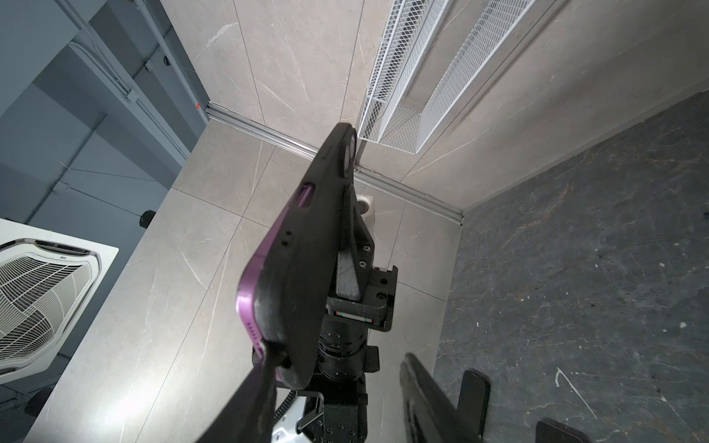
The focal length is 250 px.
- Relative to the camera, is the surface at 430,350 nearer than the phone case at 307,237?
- No
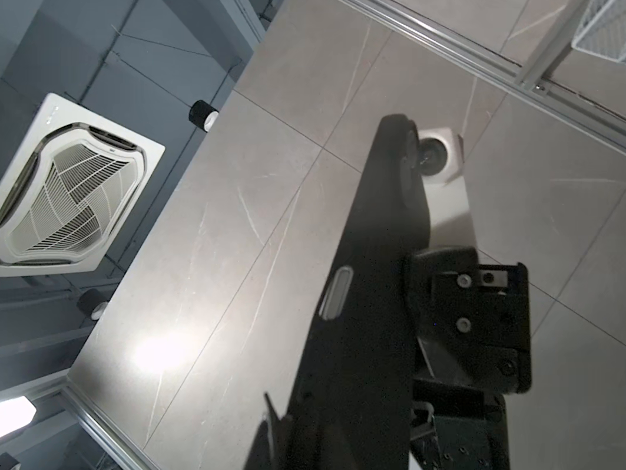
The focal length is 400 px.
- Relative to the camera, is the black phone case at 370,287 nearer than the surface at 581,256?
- Yes
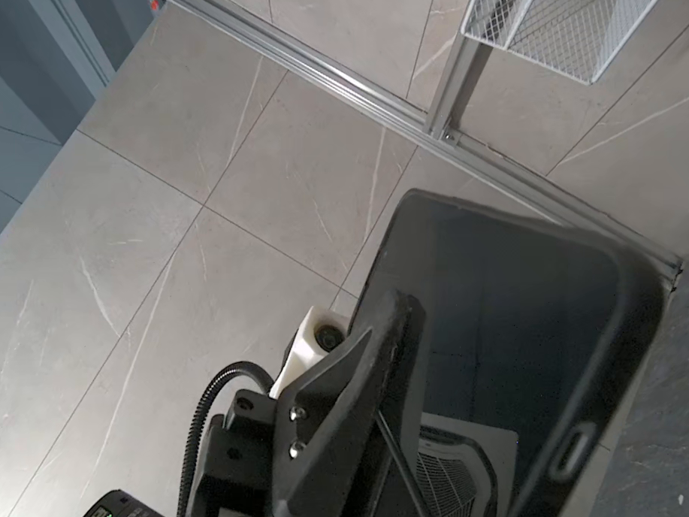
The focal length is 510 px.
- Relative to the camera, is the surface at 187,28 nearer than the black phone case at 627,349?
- No
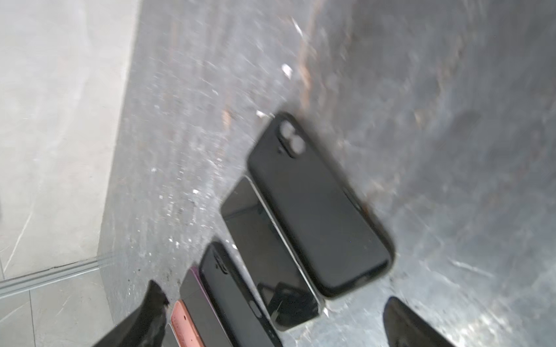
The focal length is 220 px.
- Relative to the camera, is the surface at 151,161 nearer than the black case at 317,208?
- No
